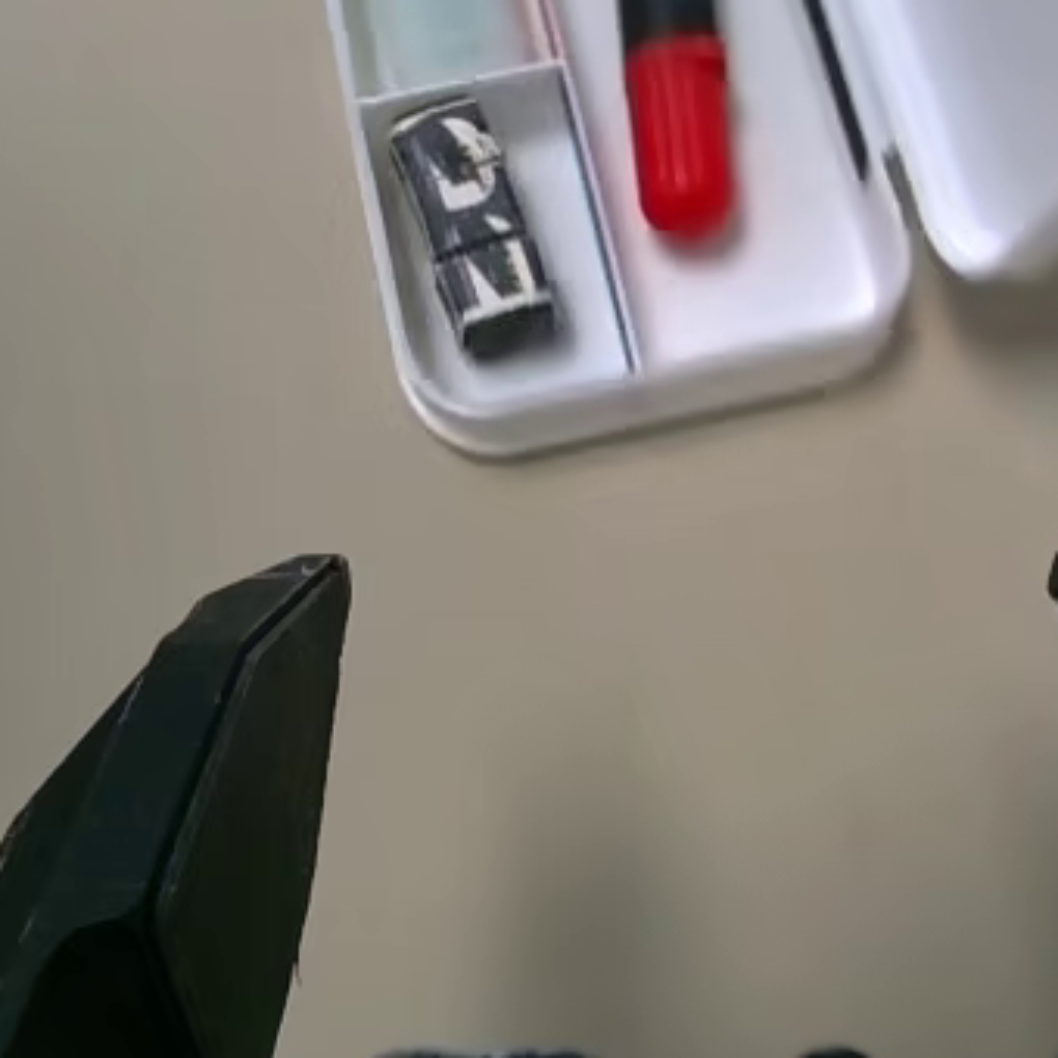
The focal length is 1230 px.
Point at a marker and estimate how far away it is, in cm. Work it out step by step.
Location: (676, 63)
Endpoints: (620, 13), (713, 6)
Apparent size = √((713 − 620)² + (13 − 6)²) = 93 px
True size ≈ 1.6 cm
Distance = focal length × true size ÷ apparent size = 1230 × 1.6 ÷ 93 = 21.2 cm
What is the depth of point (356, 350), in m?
0.21
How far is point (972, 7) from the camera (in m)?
0.19
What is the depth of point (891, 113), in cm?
20.2
